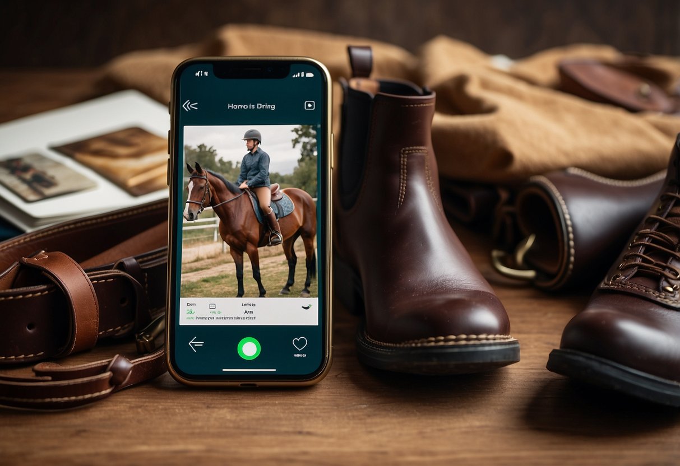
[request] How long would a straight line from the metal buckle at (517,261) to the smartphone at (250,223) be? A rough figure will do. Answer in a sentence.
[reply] distance from the metal buckle at (517,261) to the smartphone at (250,223) is roughly 192mm
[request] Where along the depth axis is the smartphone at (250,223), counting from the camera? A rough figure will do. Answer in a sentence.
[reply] From where the picture was taken, the smartphone at (250,223) is about 441mm away.
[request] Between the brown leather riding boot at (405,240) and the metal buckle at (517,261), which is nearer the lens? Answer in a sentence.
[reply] Of the two, the metal buckle at (517,261) and the brown leather riding boot at (405,240), the one nearest the camera is the brown leather riding boot.
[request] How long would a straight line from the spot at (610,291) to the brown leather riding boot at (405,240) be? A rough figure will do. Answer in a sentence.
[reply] A straight line from the spot at (610,291) to the brown leather riding boot at (405,240) would be 102mm long.
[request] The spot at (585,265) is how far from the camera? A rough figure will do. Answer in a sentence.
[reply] From where the picture was taken, the spot at (585,265) is about 521mm away.
